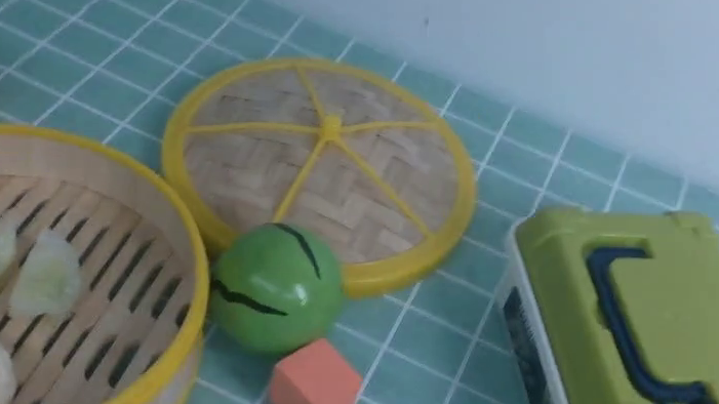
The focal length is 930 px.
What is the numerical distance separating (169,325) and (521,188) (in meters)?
0.302

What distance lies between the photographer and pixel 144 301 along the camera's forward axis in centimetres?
50.6

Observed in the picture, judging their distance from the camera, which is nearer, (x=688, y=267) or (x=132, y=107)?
(x=688, y=267)

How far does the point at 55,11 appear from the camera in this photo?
2.323ft

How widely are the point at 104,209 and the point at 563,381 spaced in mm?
281

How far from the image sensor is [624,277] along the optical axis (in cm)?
52.5

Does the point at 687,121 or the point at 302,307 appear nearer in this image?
the point at 302,307

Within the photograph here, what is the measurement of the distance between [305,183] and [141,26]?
0.223 metres

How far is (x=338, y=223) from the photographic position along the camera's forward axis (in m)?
0.569

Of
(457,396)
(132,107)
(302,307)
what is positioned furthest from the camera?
(132,107)

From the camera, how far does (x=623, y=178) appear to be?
2.352 ft

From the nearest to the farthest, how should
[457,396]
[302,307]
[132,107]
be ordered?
[302,307], [457,396], [132,107]

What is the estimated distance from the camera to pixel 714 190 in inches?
28.73

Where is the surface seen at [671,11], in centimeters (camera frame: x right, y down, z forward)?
(21.2, -12.9, 65.8)

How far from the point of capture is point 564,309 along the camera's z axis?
515 mm

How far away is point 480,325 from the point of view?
0.608 meters

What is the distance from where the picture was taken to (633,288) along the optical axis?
0.520 meters

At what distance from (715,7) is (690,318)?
24.0 cm

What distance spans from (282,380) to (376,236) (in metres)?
0.118

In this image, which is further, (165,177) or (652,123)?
(652,123)

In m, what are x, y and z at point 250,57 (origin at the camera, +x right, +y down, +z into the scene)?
(-0.083, -0.110, 0.717)

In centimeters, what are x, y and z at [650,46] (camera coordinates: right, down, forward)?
(20.5, -10.9, 67.9)

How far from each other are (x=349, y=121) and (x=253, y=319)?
192 millimetres
